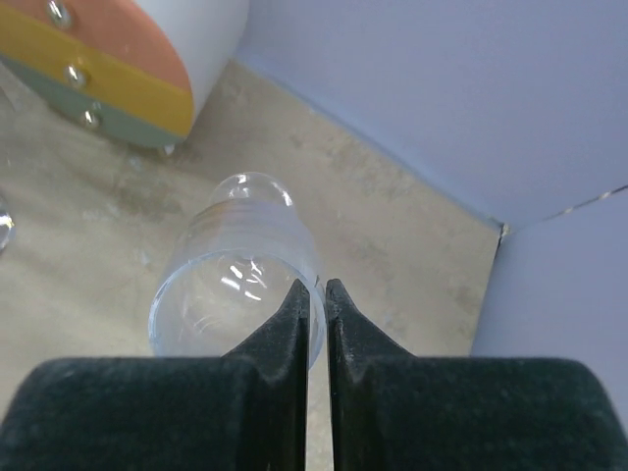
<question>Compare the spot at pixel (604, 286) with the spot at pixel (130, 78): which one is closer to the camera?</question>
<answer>the spot at pixel (130, 78)</answer>
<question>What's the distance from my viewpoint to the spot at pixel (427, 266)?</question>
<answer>24.8 in</answer>
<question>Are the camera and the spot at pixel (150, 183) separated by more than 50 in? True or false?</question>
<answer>false</answer>
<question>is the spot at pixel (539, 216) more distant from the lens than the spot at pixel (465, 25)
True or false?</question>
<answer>true</answer>
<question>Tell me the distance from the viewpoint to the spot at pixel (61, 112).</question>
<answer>19.8 in</answer>
